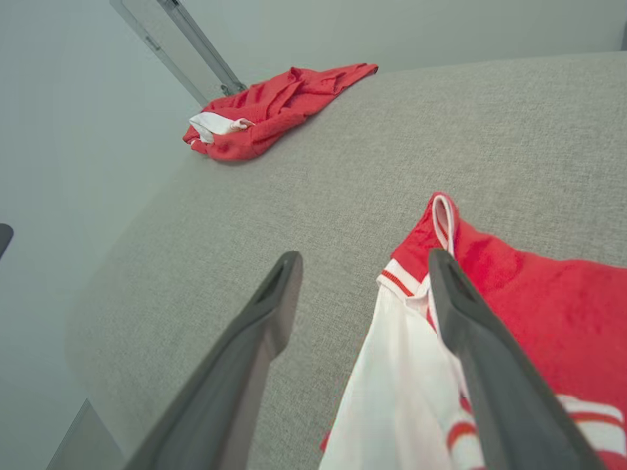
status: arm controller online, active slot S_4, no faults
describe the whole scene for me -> Two dark gripper fingers reach in from the bottom over a grey, textured surface. A red and white piece of fabric with striped trim lies at the lower right, and another crumpled red piece with a white patch sits near the far edge at the upper left. Pale walls or panels border the surface at the left and back.
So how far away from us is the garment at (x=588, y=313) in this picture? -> 13.5 cm
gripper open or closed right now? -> The gripper is open, with a clear gap between its two fingers.
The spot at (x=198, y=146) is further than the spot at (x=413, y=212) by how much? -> 22.2 cm
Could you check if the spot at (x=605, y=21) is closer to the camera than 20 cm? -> No
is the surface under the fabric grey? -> Yes, the surface is grey.
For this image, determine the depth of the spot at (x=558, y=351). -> 13.3 cm
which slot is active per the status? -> The active slot is S_4.
